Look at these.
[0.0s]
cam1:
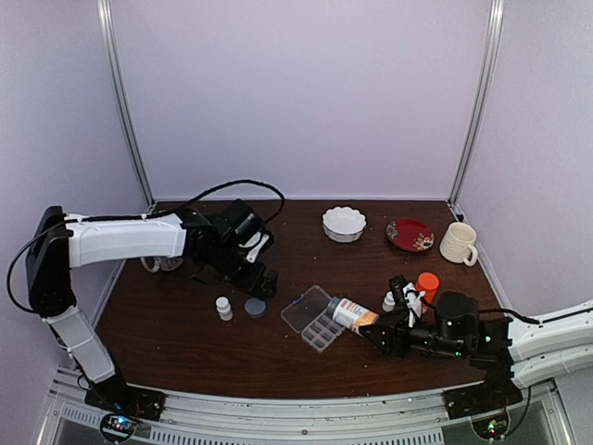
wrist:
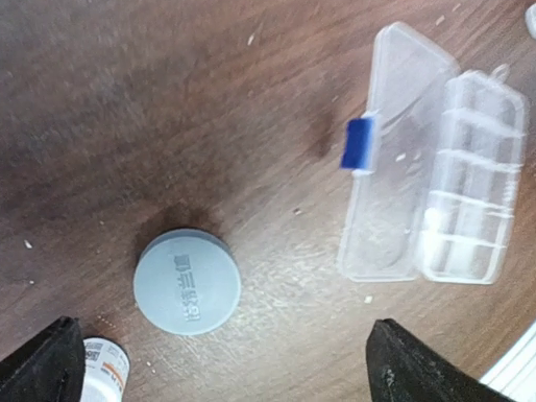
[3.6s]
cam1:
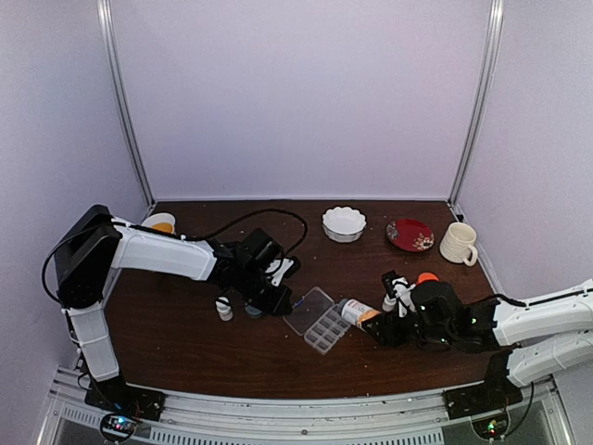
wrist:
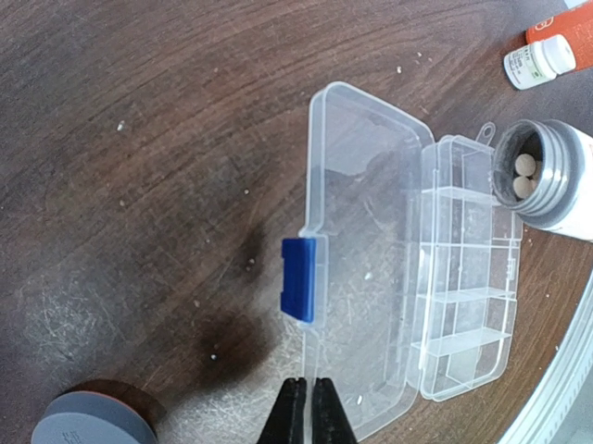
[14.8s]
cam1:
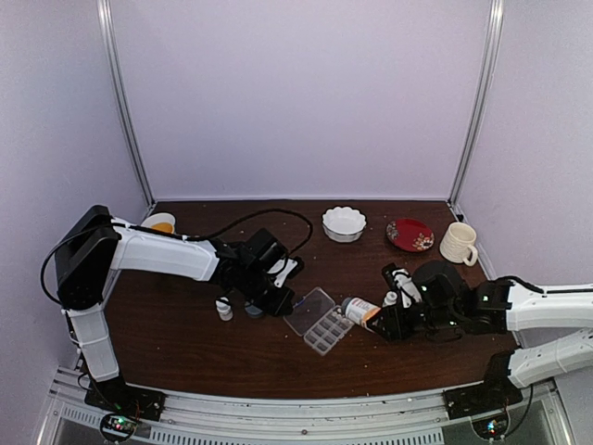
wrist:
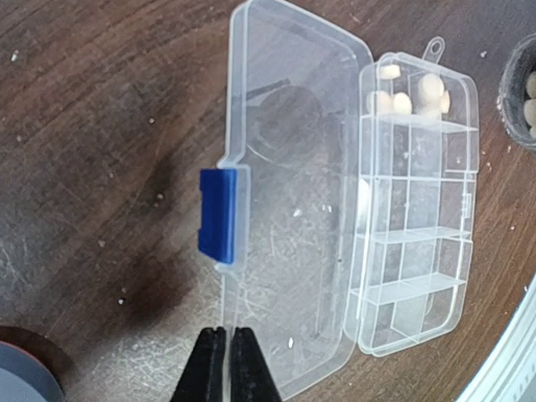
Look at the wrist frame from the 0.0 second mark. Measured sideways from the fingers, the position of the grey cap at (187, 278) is 0.7 in to the left.
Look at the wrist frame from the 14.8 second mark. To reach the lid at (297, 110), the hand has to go right.
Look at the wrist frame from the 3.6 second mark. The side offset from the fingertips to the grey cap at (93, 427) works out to 2.9 in to the left.
